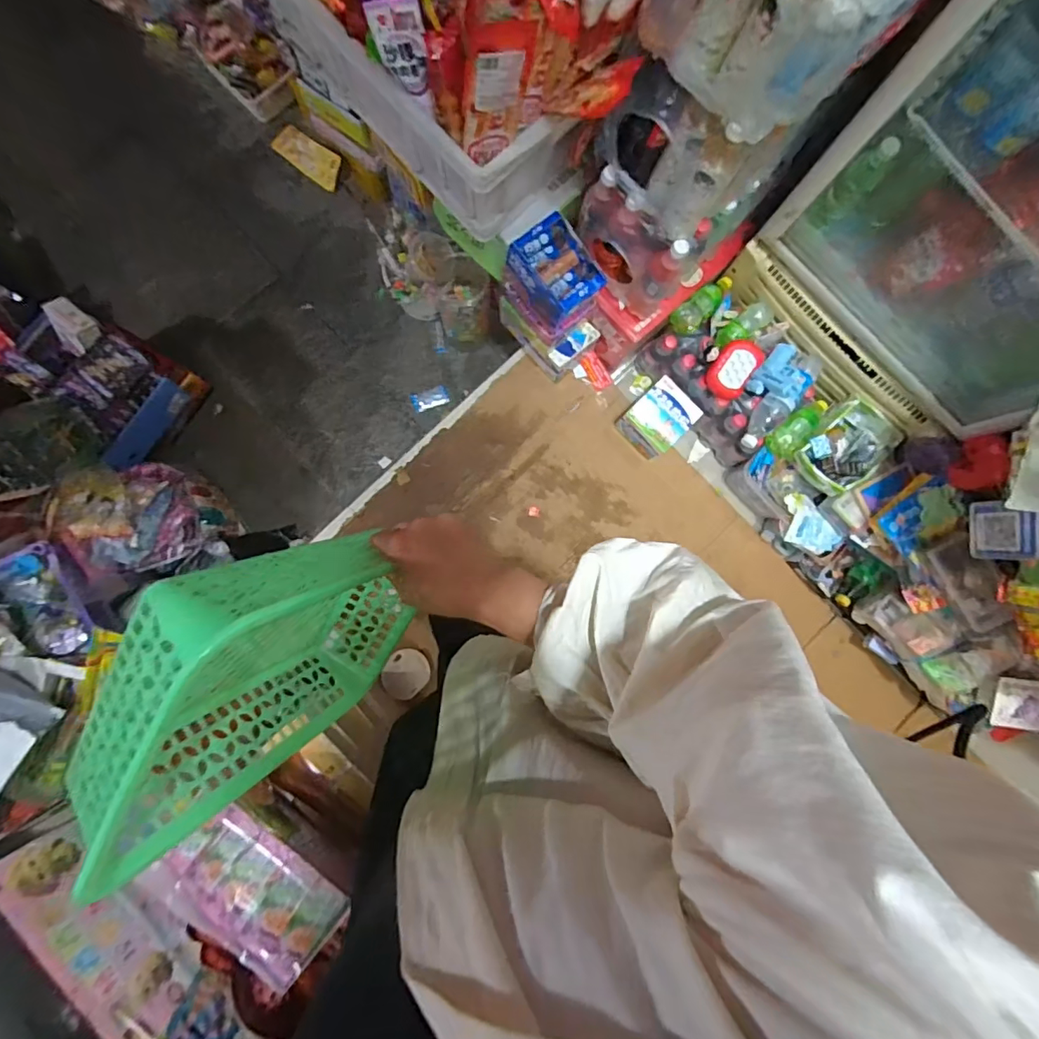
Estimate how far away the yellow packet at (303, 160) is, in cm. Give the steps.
Endpoints: (275, 136), (338, 182)
Actual span ≈ 21.4 cm
Apparent span = √((338 − 275)² + (182 − 136)²) = 78 px
Focal length ≈ 510 px
Distance = focal length × actual span / apparent span = 510 × 21.4 / 78 = 139.9 cm
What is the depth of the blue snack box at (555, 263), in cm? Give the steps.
Endpoints: (523, 233), (582, 311)
Actual span ≈ 19.2 cm
Apparent span = √((582 − 523)² + (311 − 233)²) = 98 px
Distance = focal length × actual span / apparent span = 510 × 19.2 / 98 = 99.9 cm
